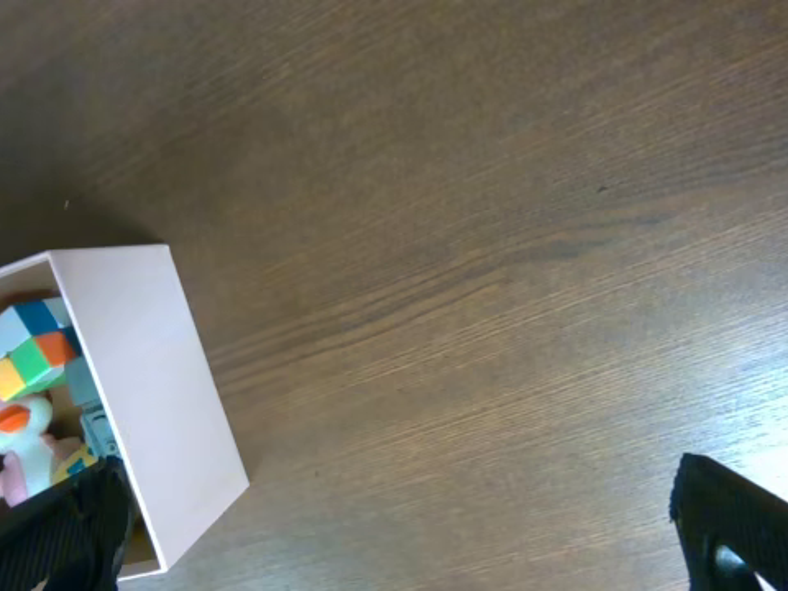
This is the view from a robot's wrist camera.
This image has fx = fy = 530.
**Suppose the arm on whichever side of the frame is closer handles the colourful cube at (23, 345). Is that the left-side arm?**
yes

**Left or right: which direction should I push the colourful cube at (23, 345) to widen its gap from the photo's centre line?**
left

